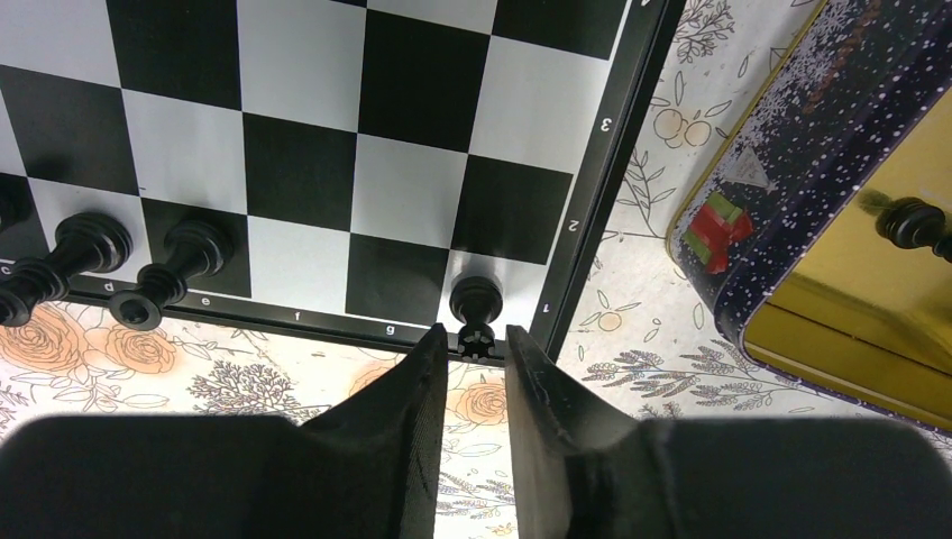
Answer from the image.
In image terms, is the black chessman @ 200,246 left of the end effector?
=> yes
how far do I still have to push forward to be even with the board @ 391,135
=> 1.4 inches
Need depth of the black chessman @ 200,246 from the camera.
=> 5.7 inches
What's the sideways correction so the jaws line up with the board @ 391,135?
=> 1.0 inches to the left
